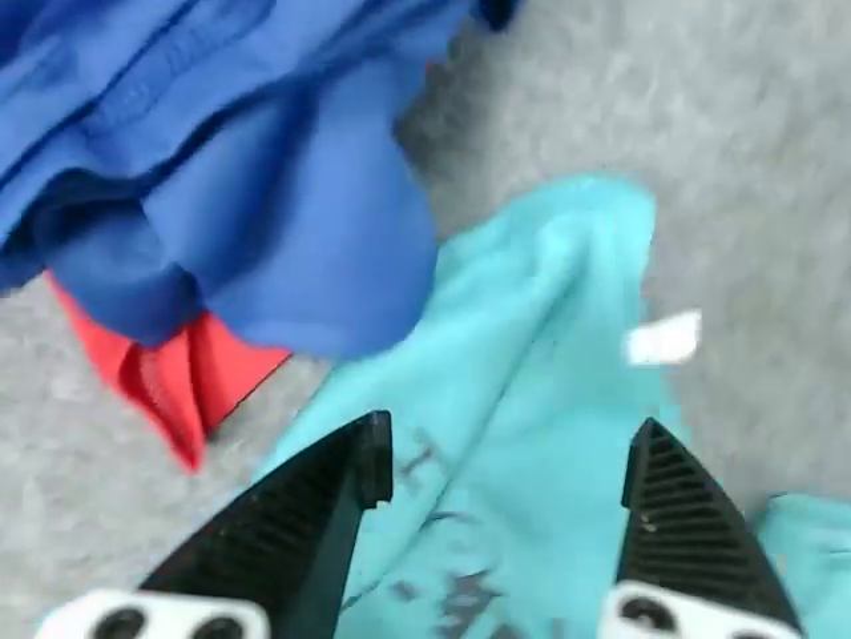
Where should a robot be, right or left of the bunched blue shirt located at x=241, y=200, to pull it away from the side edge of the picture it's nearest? right
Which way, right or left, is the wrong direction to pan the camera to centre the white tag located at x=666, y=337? left
